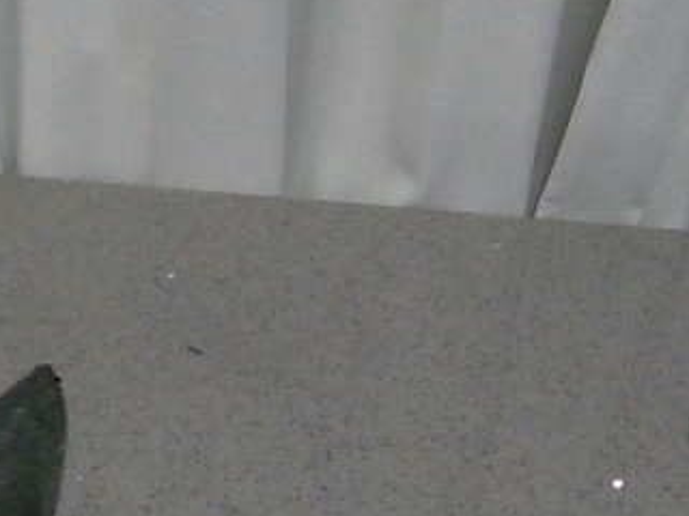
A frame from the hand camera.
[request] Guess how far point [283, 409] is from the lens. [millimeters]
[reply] 475 millimeters
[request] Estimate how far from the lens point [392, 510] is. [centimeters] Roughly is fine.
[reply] 43 centimeters
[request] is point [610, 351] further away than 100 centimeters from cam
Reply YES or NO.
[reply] NO
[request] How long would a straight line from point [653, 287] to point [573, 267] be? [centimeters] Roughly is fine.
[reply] 5 centimeters
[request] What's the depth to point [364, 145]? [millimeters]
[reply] 644 millimeters
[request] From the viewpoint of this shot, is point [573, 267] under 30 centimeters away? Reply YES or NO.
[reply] NO
